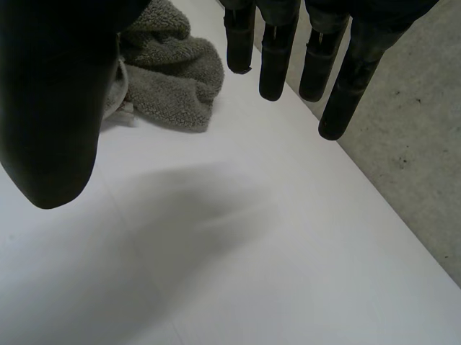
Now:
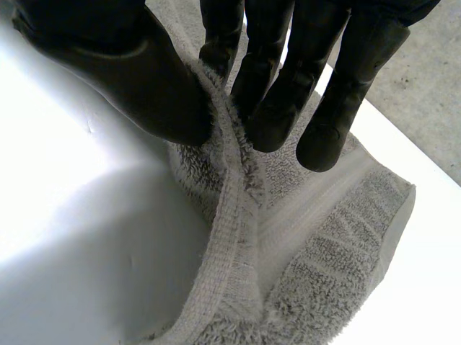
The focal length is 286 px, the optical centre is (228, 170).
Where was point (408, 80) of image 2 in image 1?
[406, 160]
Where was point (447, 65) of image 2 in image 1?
[447, 153]
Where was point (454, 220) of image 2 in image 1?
[445, 325]
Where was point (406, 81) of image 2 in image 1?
[404, 161]
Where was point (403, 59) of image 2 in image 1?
[402, 139]
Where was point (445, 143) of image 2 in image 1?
[440, 232]
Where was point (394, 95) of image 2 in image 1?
[390, 173]
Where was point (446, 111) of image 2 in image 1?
[443, 199]
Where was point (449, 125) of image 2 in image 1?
[445, 214]
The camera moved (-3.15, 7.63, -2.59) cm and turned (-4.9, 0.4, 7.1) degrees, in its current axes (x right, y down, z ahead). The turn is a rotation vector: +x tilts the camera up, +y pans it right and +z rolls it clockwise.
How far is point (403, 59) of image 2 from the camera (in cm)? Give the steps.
Same point in image 1: (402, 139)
Lens distortion: small
Without the rotation = (402, 139) rotated by (4.9, -0.4, -7.1) degrees = (395, 93)
Parallax in y = 93 − 59 = 34 px
Pixels from centre = 93 − 170 = -77 px
Depth = (focal length × move down − pixels from centre × move ahead) ÷ parallax = (286 × 7.63 − (-77) × (-2.59)) ÷ 34 = (2182.18 − 199.43) ÷ 34 = 1982.75 ÷ 34 = 58.3 cm
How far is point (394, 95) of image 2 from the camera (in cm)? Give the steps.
Same point in image 1: (390, 173)
Lens distortion: small
Without the rotation = (390, 173) rotated by (4.9, -0.4, -7.1) degrees = (386, 129)
Parallax in y = 129 − 95 = 34 px
Pixels from centre = 129 − 170 = -41 px
Depth = (focal length × move down − pixels from centre × move ahead) ÷ parallax = (286 × 7.63 − (-41) × (-2.59)) ÷ 34 = (2182.18 − 106.19) ÷ 34 = 2075.99 ÷ 34 = 61.1 cm
